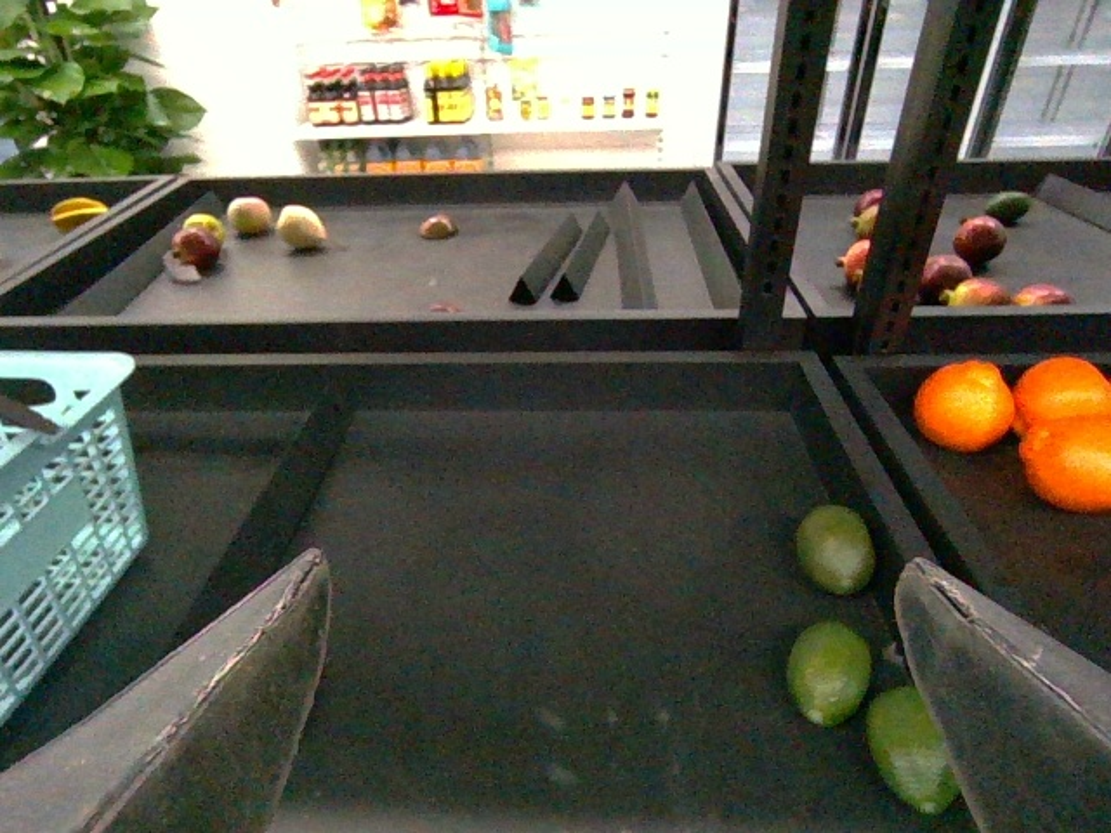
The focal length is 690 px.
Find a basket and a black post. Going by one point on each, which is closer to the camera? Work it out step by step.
Basket: pixel (72, 504), depth ≈ 55.1 cm
Black post: pixel (955, 44), depth ≈ 63.6 cm
Comparison: 55.1 < 63.6
Closer to the camera: basket
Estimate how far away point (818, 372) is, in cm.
80.1
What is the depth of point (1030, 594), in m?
0.593
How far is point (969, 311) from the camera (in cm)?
86.8
